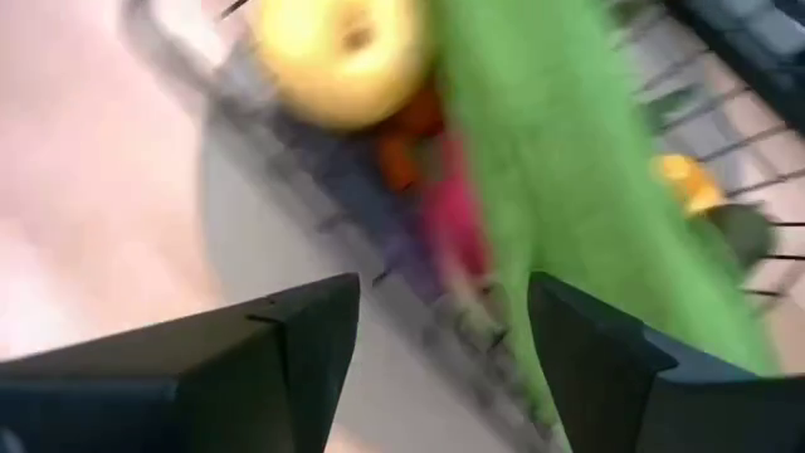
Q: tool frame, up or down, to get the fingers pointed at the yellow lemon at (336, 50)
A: Move up.
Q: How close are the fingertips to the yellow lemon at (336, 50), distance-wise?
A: 11 cm in a straight line.
